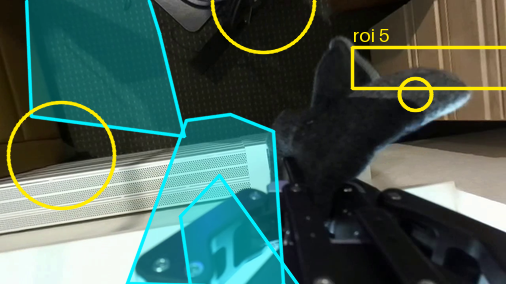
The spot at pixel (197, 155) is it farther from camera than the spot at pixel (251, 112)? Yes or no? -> no
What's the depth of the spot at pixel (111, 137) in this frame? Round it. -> 1.3 m
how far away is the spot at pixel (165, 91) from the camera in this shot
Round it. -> 1.3 m
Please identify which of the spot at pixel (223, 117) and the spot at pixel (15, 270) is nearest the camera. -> the spot at pixel (15, 270)
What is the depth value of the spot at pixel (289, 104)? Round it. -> 1.4 m
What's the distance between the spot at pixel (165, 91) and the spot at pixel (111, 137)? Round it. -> 0.3 m
